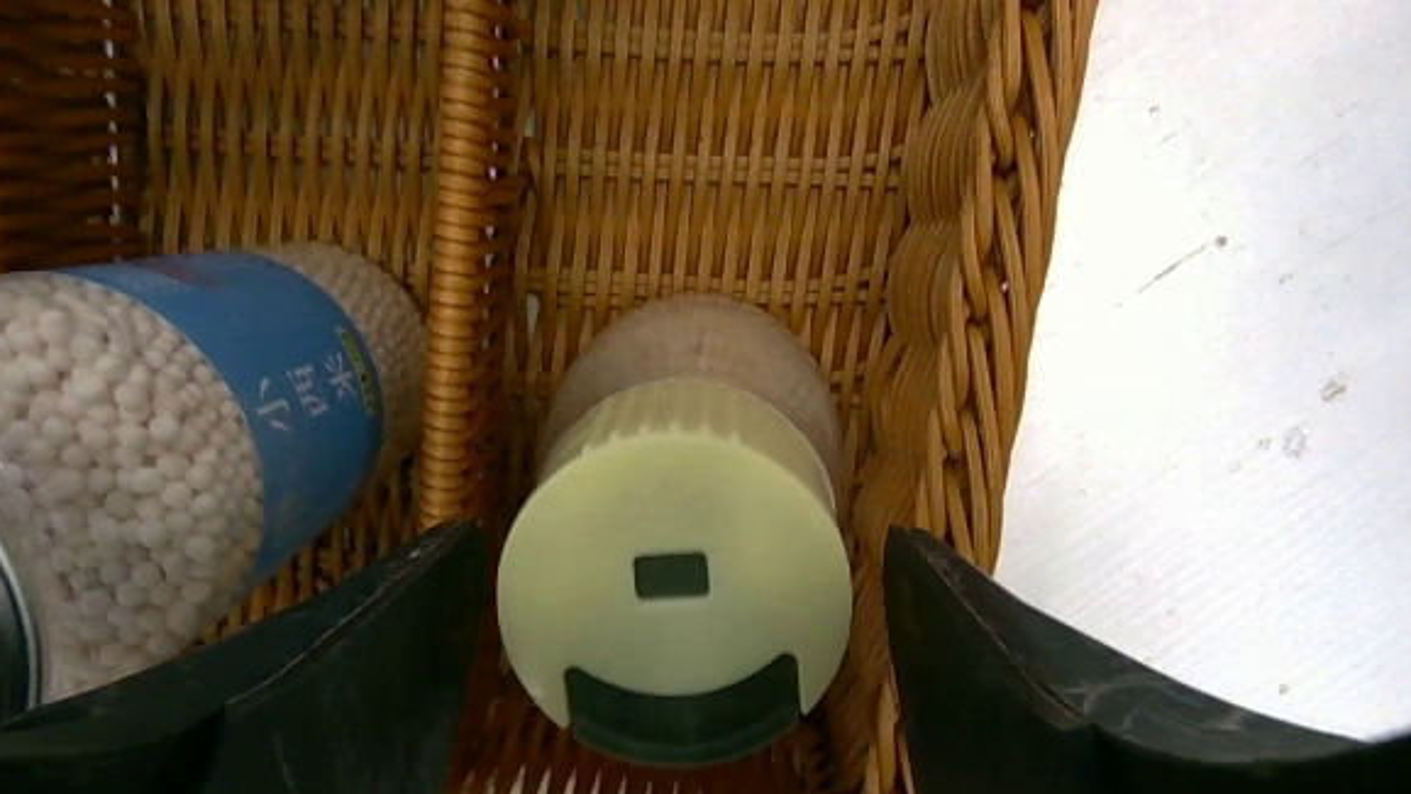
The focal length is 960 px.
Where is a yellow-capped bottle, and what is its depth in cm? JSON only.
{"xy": [674, 577], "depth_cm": 11.9}
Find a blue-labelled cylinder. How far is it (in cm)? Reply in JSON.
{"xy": [196, 431], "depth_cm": 12.7}
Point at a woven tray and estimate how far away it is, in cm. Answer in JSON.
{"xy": [989, 211], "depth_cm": 16.5}
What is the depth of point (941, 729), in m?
0.113
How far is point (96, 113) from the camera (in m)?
0.196
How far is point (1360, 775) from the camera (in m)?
0.042
